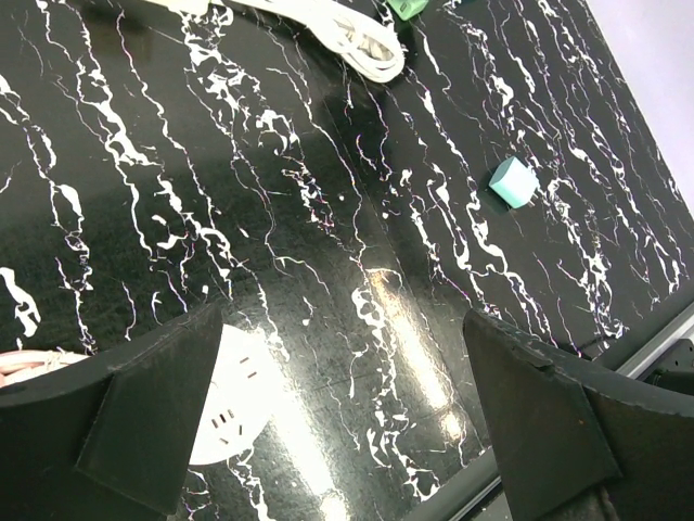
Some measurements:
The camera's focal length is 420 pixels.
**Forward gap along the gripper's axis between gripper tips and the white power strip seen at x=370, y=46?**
37.1 cm

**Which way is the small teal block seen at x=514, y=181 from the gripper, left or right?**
right

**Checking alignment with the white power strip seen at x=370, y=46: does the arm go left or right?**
right

